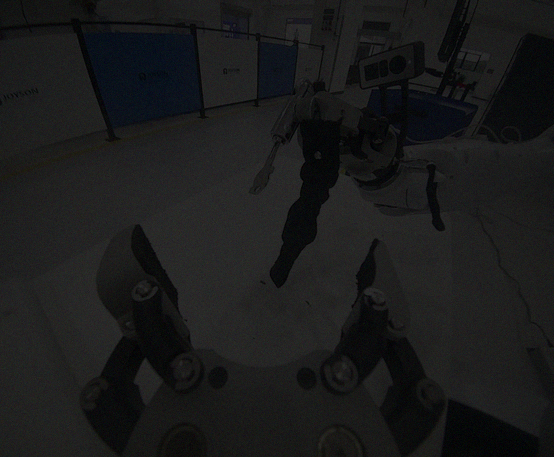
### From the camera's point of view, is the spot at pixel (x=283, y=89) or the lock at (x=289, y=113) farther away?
The spot at pixel (x=283, y=89)

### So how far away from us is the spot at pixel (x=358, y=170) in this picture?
Approx. 0.25 m

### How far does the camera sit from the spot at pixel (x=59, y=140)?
Approx. 2.02 m

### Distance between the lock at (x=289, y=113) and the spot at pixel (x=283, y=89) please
Approx. 5.53 m

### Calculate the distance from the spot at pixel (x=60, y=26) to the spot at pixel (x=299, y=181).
Approx. 2.90 m

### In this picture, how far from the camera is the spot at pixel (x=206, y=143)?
Approx. 2.48 m

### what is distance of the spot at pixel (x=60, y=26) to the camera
Approx. 1.64 m

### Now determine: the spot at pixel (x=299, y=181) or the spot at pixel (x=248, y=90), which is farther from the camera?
The spot at pixel (x=248, y=90)

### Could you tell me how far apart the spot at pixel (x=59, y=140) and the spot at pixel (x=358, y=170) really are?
Approx. 3.01 m

